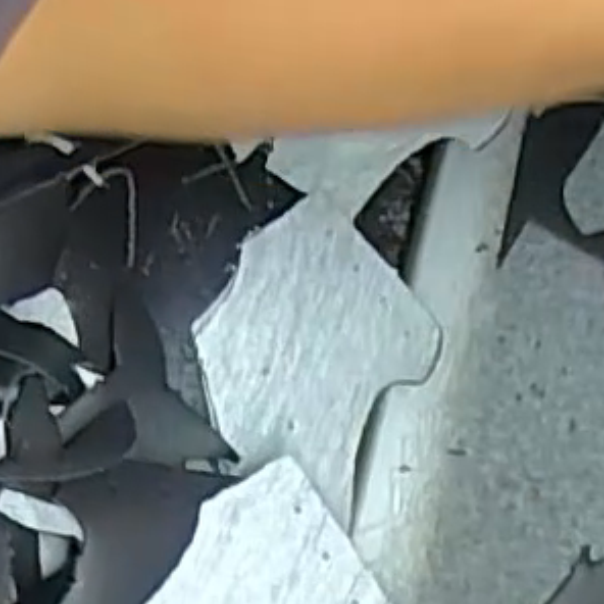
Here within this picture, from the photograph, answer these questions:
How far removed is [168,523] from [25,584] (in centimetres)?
5.8

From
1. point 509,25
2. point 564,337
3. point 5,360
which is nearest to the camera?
point 509,25

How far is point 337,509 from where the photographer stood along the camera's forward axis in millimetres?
453

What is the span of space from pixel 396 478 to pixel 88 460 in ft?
0.39

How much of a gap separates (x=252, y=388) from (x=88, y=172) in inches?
4.40

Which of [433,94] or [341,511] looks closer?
[433,94]

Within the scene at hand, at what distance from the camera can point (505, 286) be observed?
1.571ft

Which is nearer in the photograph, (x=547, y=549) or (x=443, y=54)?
(x=443, y=54)

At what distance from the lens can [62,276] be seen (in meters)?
0.46

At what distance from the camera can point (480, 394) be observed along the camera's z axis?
465 mm

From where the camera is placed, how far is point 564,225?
491 mm

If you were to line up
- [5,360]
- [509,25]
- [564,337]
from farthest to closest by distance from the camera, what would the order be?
1. [564,337]
2. [5,360]
3. [509,25]

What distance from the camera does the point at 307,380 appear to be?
47.6 centimetres

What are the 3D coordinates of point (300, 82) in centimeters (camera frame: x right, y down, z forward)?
(-0.1, -6.1, 32.4)

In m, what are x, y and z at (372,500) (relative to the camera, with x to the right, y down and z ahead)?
(0.027, 0.076, 0.448)

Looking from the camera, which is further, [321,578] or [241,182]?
[241,182]

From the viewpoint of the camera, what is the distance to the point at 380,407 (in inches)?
18.17

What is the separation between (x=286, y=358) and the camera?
1.574ft

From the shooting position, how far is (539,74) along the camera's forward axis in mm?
318

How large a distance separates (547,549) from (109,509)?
0.554 ft

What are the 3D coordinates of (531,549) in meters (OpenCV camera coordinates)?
(0.087, 0.095, 0.454)

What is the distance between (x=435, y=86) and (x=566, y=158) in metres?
0.19

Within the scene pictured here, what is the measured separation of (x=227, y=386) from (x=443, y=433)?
0.297 ft
